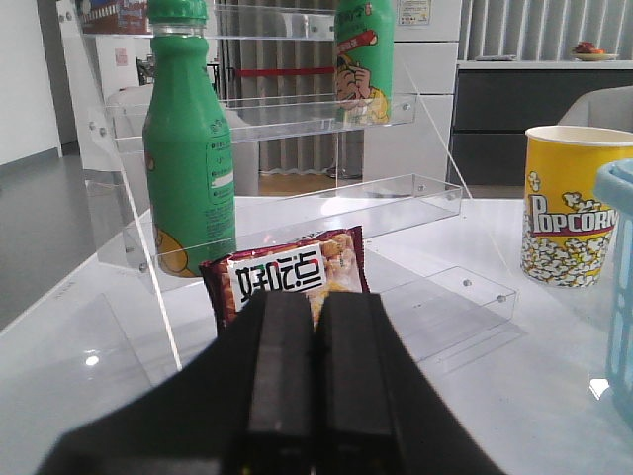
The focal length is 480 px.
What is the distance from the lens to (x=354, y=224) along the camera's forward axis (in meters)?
0.466

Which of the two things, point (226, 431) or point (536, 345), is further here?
point (536, 345)

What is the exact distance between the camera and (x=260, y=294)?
0.112m

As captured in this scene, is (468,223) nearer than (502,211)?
Yes

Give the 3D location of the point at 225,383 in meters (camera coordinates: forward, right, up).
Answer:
(0.078, -0.015, -0.027)

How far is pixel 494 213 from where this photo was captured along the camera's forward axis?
838mm

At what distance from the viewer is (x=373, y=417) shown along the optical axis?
7.2cm

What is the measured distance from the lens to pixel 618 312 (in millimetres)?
371

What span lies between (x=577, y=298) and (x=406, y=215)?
23.2cm

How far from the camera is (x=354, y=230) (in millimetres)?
417

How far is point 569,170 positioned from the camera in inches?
20.76

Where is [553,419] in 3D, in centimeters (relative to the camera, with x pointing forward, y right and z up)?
(37.6, 18.1, -15.6)

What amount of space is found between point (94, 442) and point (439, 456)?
4.5 cm

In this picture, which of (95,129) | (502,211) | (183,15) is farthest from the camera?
(502,211)

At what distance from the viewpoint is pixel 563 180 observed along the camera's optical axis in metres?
0.535

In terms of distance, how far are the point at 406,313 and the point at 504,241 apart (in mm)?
271

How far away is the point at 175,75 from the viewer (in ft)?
1.131

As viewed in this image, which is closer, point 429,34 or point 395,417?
point 395,417

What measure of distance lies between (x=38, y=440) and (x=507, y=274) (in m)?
0.522

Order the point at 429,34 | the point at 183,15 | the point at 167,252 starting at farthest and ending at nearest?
the point at 429,34, the point at 167,252, the point at 183,15

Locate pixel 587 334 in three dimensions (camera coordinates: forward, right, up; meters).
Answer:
(0.486, 0.269, -0.119)

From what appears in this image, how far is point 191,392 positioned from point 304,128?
427 mm

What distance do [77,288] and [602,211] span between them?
609 millimetres
